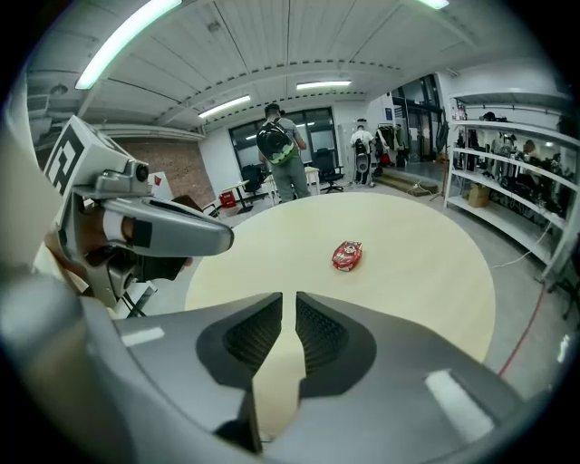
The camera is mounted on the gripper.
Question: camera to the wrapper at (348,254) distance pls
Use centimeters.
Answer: ~34.0cm

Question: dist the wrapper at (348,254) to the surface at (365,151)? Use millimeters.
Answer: ~3621mm

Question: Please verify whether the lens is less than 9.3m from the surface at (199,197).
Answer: yep

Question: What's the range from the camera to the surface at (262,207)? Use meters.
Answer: ~3.638m

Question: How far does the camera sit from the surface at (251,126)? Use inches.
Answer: ~158.3in

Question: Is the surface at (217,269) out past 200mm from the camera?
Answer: yep

